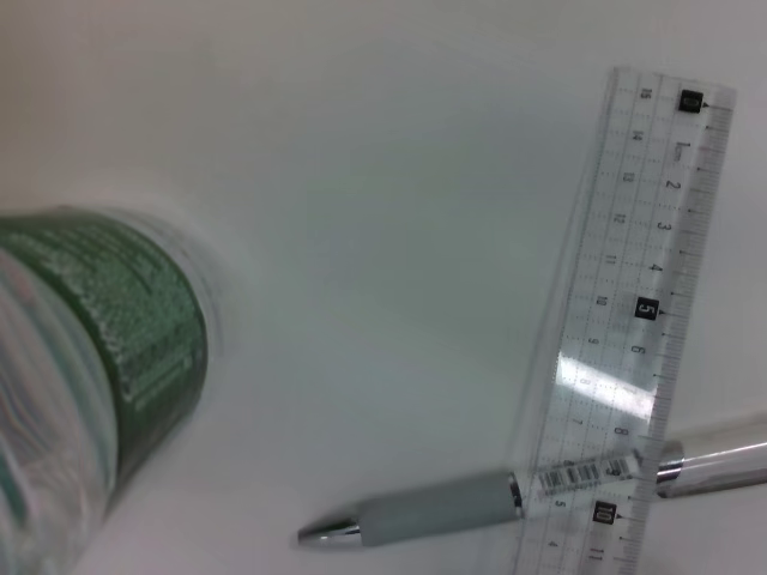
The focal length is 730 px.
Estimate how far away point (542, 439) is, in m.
0.184
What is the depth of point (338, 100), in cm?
17.4
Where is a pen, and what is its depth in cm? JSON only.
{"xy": [469, 503], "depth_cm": 18.1}
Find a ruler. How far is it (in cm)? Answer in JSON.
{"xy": [636, 322], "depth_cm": 17.9}
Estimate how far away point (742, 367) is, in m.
0.180
